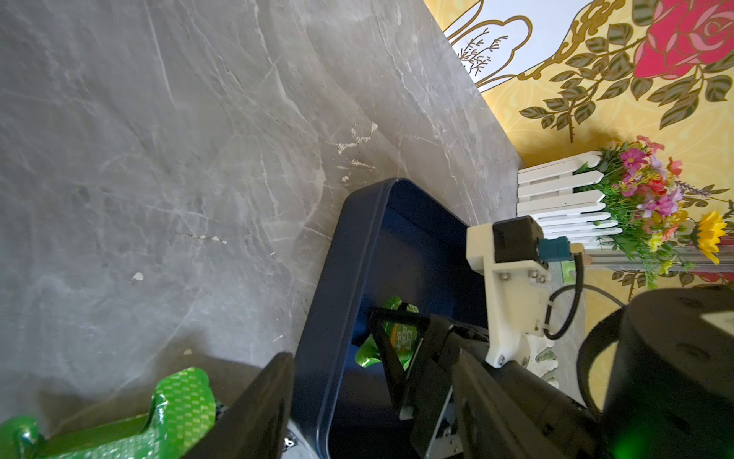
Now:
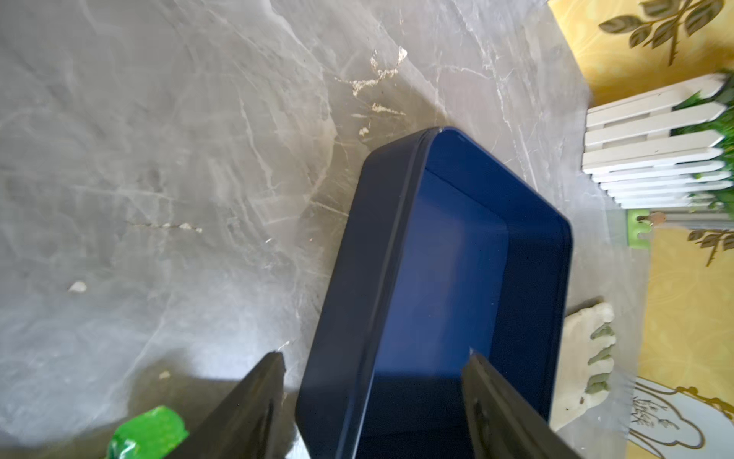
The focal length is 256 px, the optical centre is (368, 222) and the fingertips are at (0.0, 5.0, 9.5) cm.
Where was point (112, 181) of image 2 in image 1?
[170, 203]
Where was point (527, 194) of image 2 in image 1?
[465, 229]
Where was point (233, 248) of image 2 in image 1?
[247, 257]
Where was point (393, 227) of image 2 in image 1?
[365, 243]
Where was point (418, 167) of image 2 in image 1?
[382, 205]
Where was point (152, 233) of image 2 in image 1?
[192, 241]
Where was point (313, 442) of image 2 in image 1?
[299, 418]
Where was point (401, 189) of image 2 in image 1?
[371, 218]
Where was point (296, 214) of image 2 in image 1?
[294, 236]
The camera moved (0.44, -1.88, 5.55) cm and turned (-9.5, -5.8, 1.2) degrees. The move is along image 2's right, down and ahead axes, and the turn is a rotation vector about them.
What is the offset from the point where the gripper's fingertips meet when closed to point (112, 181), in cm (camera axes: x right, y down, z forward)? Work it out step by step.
Same point in image 1: (170, 203)
Lens distortion: small
Corrected for the turn = (170, 203) rotated by (9.5, 5.8, -1.2) degrees = (204, 166)
Disparity in x = 204 - 112 = 92 px
Pixels from centre = 204 - 368 = -164 px
Depth = (focal length · move right - pixels from centre · move ahead) / disparity = (256 · 0.44 - (-164) · 5.55) / 92 = (112.64 - (-910.2)) / 92 = 1022.84 / 92 = 11.1 cm
Right of the camera = (x - centre x) · depth / focal length = (112 - 368) · 11.1 / 256 = -11.1 cm
Down from the camera = (y - centre y) · depth / focal length = (181 - 222) · 11.1 / 256 = -1.8 cm
Offset = (right, down, depth) - fingertips = (-11.1, -1.8, 11.1) - (0.0, 5.0, 9.5) = (-11.1, -6.8, 1.6) cm
Between the fingers? no
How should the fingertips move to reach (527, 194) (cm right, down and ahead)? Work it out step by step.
Same point in image 1: (465, 229)
Lens distortion: small
Corrected for the turn = (465, 229) rotated by (9.5, 5.8, -1.2) degrees = (497, 183)
Disparity in x = 497 - 527 = -30 px
Pixels from centre = 497 - 368 = 129 px
Depth = (focal length · move right - pixels from centre · move ahead) / disparity = (256 · 0.44 - 129 · 5.55) / (-30) = (112.64 - 715.95) / (-30) = -603.31 / (-30) = 20.1 cm
Right of the camera ≈ 12.5 cm
Down from the camera ≈ -2.0 cm
Offset = (right, down, depth) - fingertips = (12.5, -2.0, 20.1) - (0.0, 5.0, 9.5) = (12.5, -7.0, 10.6) cm
Between the fingers? no
